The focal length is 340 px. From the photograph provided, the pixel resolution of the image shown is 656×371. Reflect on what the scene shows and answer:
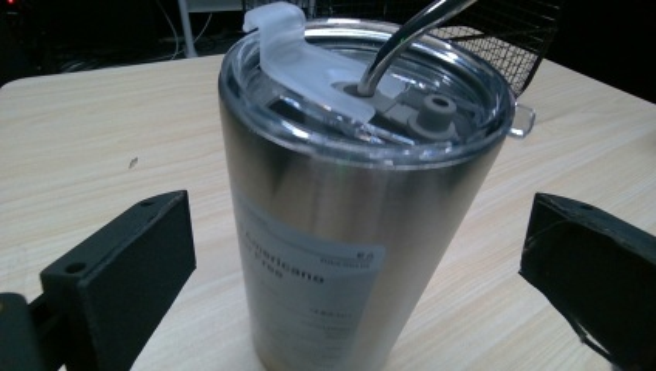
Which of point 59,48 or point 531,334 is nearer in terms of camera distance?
point 531,334

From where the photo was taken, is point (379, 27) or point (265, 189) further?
point (379, 27)

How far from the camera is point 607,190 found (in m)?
0.340

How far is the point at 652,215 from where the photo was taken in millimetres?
318

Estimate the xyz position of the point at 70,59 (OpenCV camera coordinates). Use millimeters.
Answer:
(-1386, -680, 1790)

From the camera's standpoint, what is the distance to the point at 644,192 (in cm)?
34.4

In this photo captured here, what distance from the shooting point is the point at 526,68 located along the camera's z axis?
0.482 metres

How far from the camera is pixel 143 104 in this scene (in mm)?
390

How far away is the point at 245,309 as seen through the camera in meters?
0.217

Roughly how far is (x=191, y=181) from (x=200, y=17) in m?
2.083

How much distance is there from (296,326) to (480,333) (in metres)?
0.144

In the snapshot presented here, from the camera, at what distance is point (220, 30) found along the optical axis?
217.5 centimetres

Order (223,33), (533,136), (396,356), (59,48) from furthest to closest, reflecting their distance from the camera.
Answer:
(223,33) > (59,48) > (533,136) > (396,356)

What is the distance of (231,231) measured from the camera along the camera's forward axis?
0.264 meters

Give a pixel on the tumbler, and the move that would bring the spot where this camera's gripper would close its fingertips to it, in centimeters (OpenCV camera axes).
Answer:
(348, 224), offset (-0.4, 0.3, -2.1)

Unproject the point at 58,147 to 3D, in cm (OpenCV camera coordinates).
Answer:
(-26.1, -3.7, 32.2)

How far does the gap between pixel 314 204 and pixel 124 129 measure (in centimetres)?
34.3

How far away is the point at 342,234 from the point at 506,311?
19.5 centimetres
